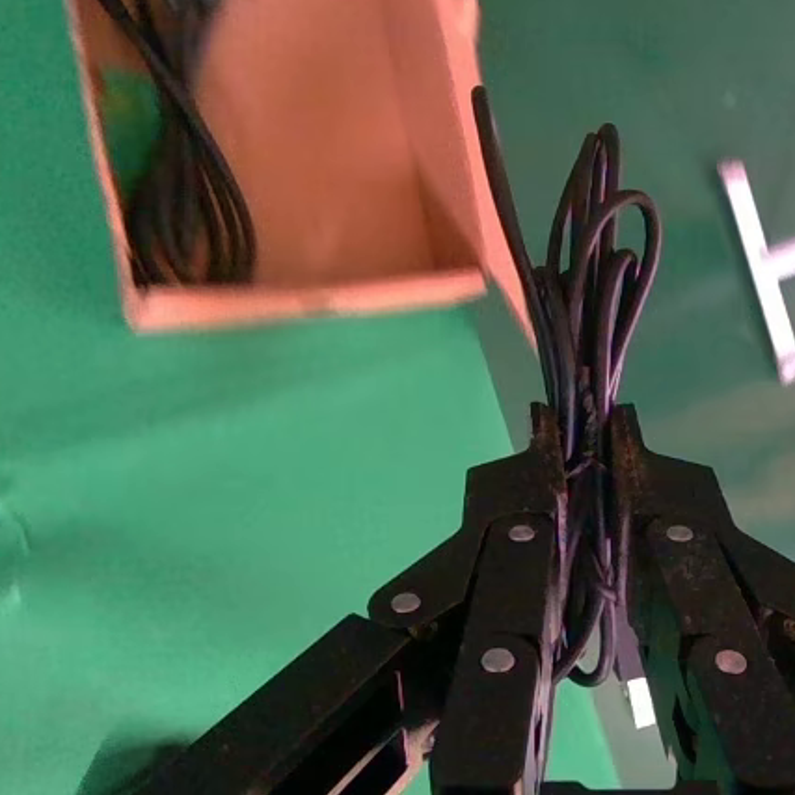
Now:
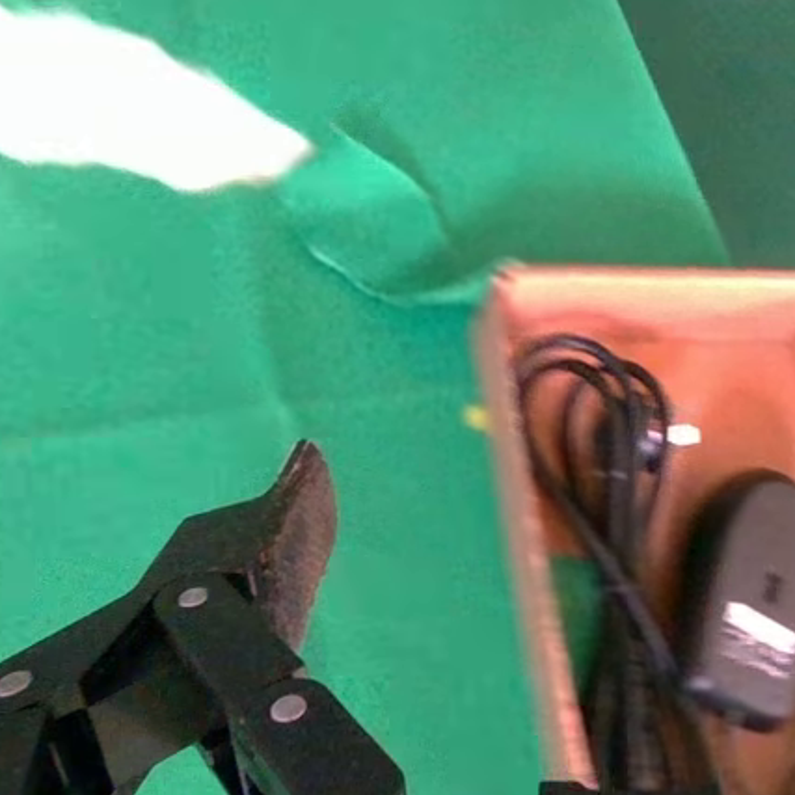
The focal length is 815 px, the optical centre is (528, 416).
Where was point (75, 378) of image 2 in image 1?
out of view
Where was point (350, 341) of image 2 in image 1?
out of view
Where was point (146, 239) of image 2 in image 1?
out of view
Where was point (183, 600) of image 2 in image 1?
on the gripper
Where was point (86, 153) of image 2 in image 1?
out of view
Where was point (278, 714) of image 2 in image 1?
on the gripper
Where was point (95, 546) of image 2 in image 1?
out of view
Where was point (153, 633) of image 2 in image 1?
on the gripper
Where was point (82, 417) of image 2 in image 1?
out of view
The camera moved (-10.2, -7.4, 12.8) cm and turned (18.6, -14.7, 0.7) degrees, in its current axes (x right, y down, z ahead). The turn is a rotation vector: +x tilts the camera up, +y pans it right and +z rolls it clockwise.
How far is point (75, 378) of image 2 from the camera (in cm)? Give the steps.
Same point in image 1: out of view, so can't triangulate
Depth ≈ 30.0 cm
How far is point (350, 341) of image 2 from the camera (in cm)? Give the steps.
Same point in image 1: out of view, so can't triangulate
Depth ≈ 34.6 cm
